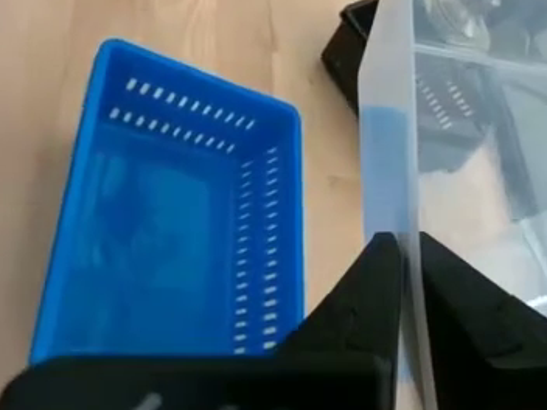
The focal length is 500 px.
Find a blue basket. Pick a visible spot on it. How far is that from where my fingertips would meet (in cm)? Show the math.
Where the fingertips would meet: pixel (399, 250), depth: about 10.9 cm
Blue basket: pixel (177, 269), depth: about 27.7 cm
Forward = object depth - fingertip depth = 27.7 - 10.9 = 16.8 cm
Right of the fingertips: about -10.6 cm
Down from the fingertips: about 3.9 cm
Total distance = sqrt(forward^2 + right^2 + down^2) = sqrt(16.8^2 + (-10.6)^2 + 3.9^2) = 20.2 cm
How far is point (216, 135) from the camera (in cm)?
29.8
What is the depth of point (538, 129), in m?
0.239
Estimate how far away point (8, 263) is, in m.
0.228
